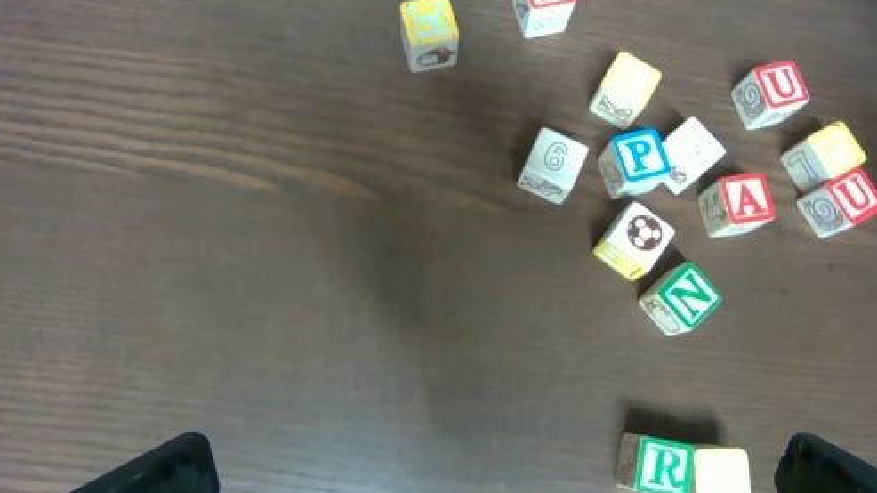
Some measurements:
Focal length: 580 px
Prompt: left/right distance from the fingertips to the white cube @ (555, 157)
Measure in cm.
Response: 3.7 centimeters right

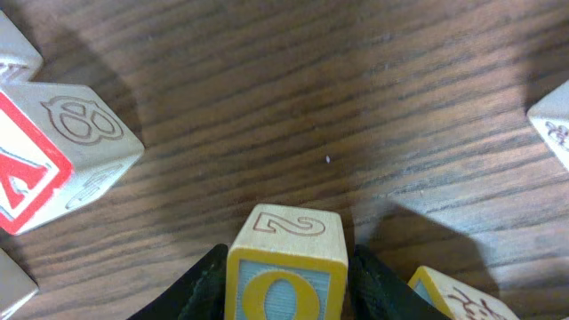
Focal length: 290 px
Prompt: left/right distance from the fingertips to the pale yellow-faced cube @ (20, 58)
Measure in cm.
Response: 8.2 centimeters left

